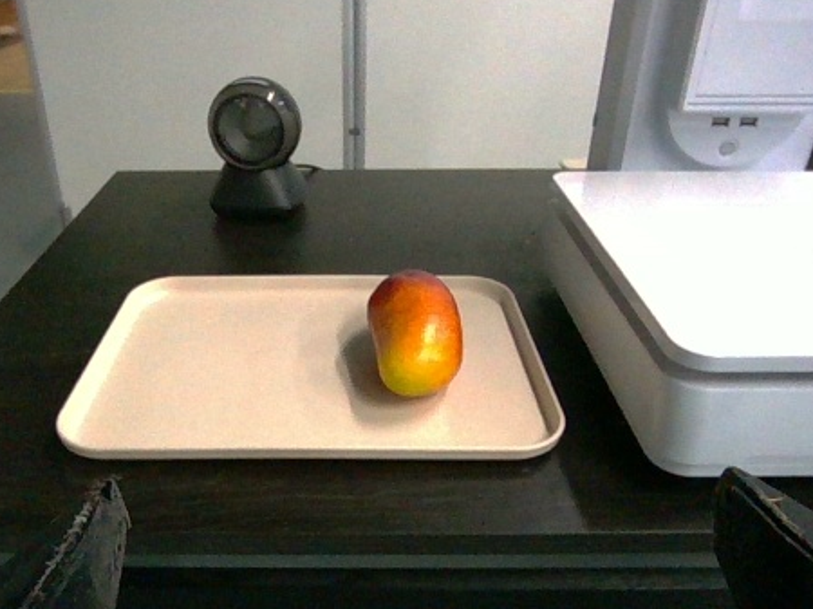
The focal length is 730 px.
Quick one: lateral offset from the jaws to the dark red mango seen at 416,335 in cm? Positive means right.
3.3
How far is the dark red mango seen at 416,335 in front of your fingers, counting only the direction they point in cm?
31.2
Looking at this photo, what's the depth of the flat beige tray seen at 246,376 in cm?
49.5
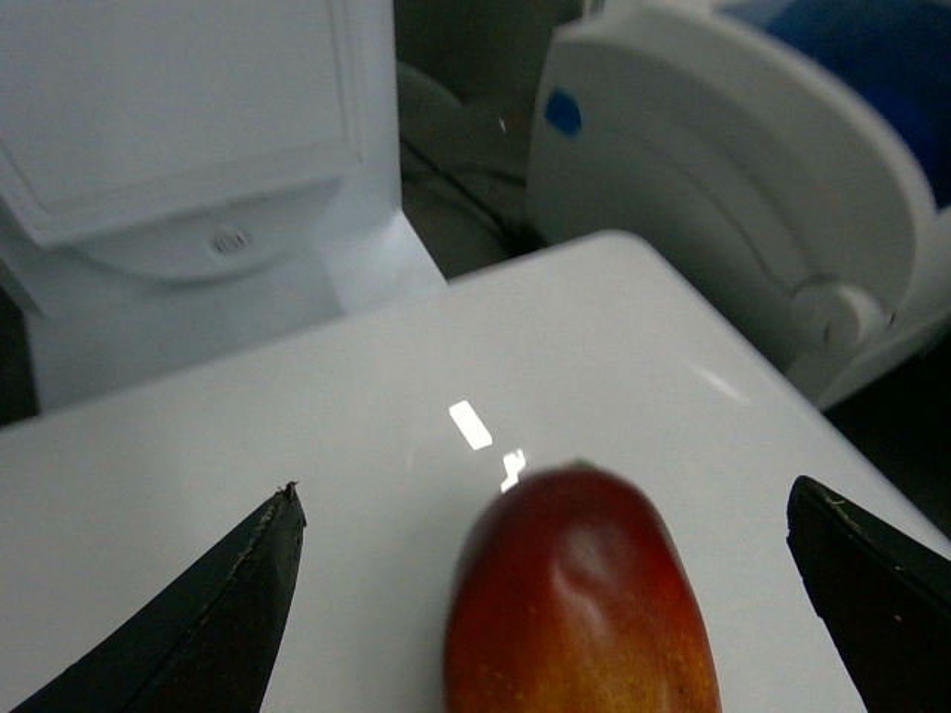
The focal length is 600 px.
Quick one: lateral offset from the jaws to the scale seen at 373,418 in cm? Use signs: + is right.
-5.3
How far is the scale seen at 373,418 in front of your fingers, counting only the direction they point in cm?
11.6
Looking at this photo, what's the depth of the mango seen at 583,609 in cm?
12.9
